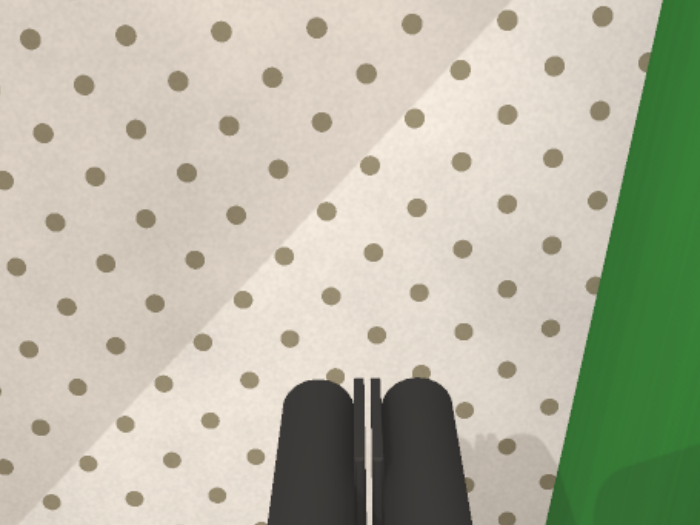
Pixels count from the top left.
| 3D distance between the surface at (425,362) and the surface at (606,225) | 36 mm. |
| further back: the surface at (373,367) or the surface at (625,368) | The surface at (373,367). |
| camera range to the surface at (337,76) | 155 mm. |
| the surface at (425,362) depth from viewpoint | 169 mm. |
